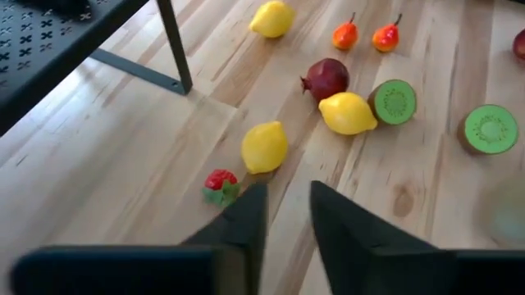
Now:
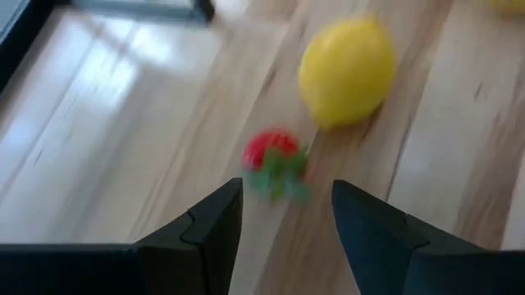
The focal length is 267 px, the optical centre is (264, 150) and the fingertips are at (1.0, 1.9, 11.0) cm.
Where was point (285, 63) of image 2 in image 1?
[232, 131]
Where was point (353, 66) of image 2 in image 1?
[269, 147]
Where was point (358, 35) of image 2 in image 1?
[272, 133]
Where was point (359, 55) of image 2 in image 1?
[271, 142]
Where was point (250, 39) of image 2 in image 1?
[212, 111]
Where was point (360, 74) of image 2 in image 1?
[272, 151]
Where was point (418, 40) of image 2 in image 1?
[300, 136]
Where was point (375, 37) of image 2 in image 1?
[279, 135]
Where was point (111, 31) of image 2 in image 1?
[102, 79]
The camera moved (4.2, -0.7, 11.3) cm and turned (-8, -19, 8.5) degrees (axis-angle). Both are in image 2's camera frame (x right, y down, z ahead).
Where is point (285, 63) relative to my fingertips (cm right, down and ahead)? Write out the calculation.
Same point in image 1: (232, 131)
Lens distortion: small
Corrected for the turn = (232, 131) rotated by (8, 19, -8.5) degrees = (316, 91)
Disparity in x = 316 - 285 = 31 px
Pixels from centre = 316 - 264 = 52 px
Depth = (focal length * move right - pixels from centre * move ahead) / disparity = (267 * 4.2 - 52 * 11.3) / 31 = (1121.4 - 587.6) / 31 = 533.8 / 31 = 17.2 cm
Right of the camera = (x - centre x) * depth / focal length = (285 - 264) * 17.2 / 267 = 1.4 cm
Down from the camera = (y - centre y) * depth / focal length = (63 - 150) * 17.2 / 267 = -5.6 cm
From the fingertips = (right, down, depth) - fingertips = (1.4, -5.6, 17.2) - (1.0, 1.9, 11.0) = (0.4, -7.5, 6.2) cm
Between the fingers? no
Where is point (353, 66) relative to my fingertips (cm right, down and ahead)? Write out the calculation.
Same point in image 1: (269, 147)
Lens distortion: small
Corrected for the turn = (269, 147) rotated by (8, 19, -8.5) degrees = (359, 100)
Disparity in y = 100 - 66 = 34 px
Pixels from centre = 100 - 150 = -50 px
Depth = (focal length * move down - pixels from centre * move ahead) / disparity = (267 * (-0.7) - (-50) * 11.3) / 34 = (-186.9 - (-565)) / 34 = 378.1 / 34 = 11.1 cm
Right of the camera = (x - centre x) * depth / focal length = (353 - 264) * 11.1 / 267 = 3.7 cm
Down from the camera = (y - centre y) * depth / focal length = (66 - 150) * 11.1 / 267 = -3.5 cm
From the fingertips = (right, down, depth) - fingertips = (3.7, -3.5, 11.1) - (1.0, 1.9, 11.0) = (2.7, -5.4, 0.1) cm
Between the fingers? no
